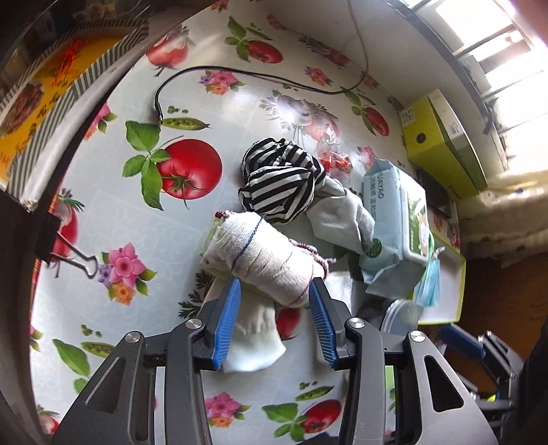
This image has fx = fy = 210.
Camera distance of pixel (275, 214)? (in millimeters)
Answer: It's roughly 191 mm from the lens.
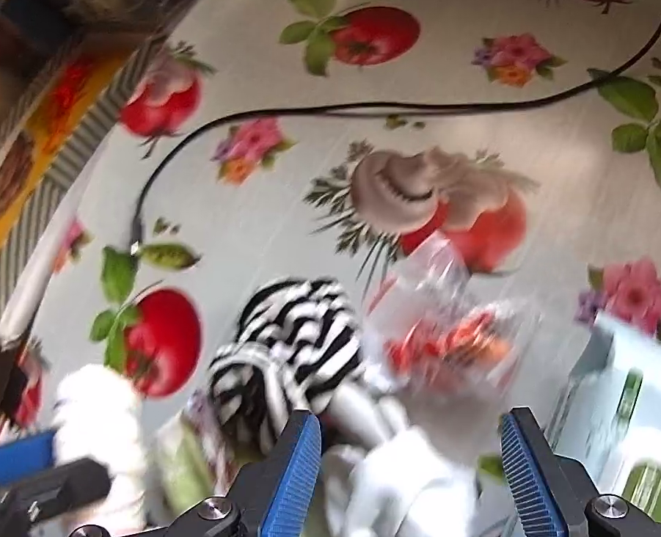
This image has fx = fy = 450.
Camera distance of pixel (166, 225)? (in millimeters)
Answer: It's roughly 294 mm from the lens.
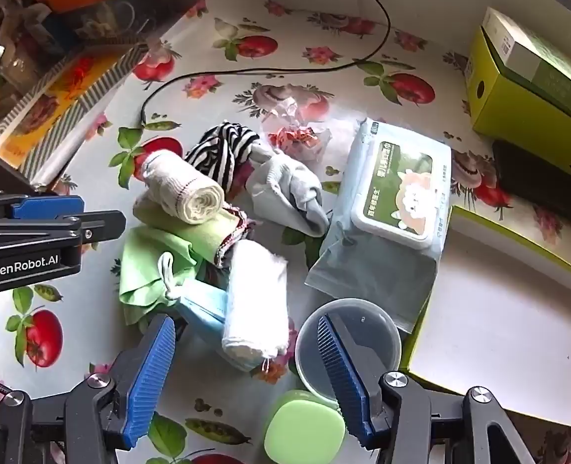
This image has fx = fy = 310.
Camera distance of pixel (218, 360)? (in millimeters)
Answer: It's roughly 239 mm from the lens.
